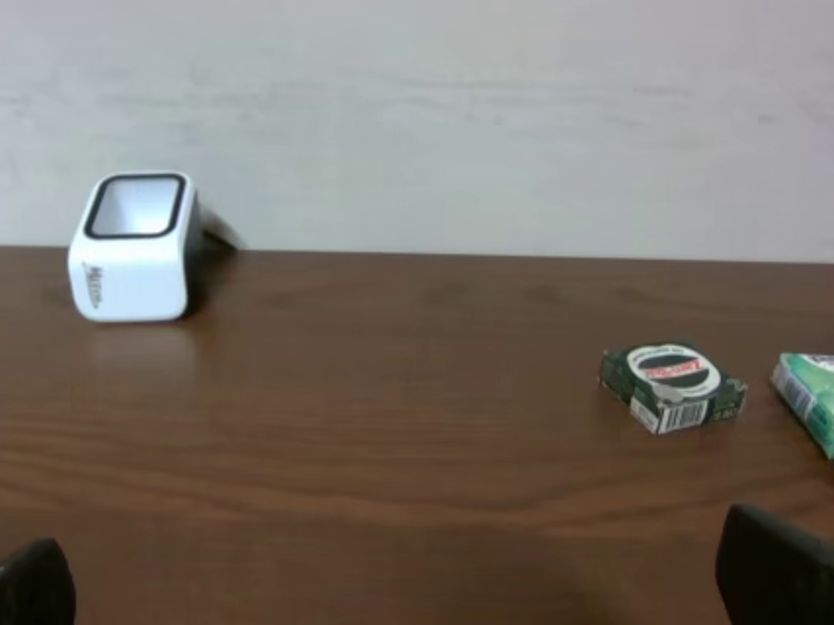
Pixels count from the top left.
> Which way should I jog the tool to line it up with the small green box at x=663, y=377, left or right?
Going by the photo, right.
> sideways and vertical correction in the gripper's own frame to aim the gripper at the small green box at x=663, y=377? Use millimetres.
It's 174 mm to the right and 106 mm down in the gripper's frame.
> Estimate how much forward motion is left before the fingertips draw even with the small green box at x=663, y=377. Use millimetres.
The small green box at x=663, y=377 is 275 mm ahead.
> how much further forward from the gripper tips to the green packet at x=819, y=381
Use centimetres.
About 26.5 cm along the axis.
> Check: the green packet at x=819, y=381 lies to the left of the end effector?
nope
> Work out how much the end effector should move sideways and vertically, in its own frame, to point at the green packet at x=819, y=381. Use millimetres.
The alignment correction needed for the green packet at x=819, y=381 in the gripper frame is 264 mm to the right and 103 mm down.
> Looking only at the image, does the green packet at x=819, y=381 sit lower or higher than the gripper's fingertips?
In the image, the green packet at x=819, y=381 appears higher than the gripper's fingertips.
